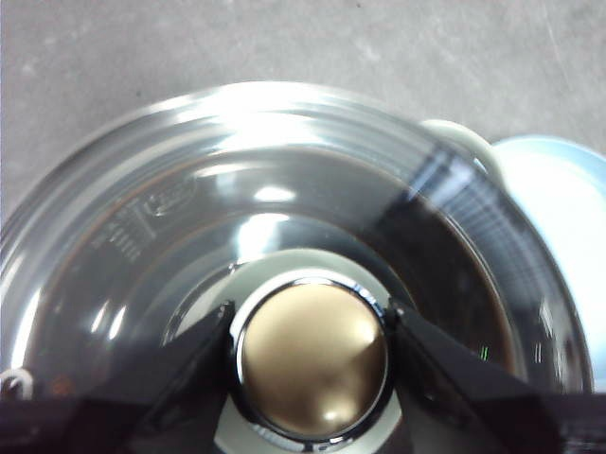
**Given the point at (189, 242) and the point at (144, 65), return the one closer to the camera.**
point at (189, 242)

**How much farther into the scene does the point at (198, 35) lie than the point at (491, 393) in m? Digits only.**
0.312

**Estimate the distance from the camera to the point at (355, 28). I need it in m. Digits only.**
0.418

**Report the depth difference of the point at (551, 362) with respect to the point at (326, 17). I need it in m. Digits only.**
-0.262

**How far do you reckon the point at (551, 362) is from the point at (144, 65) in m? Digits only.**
0.368

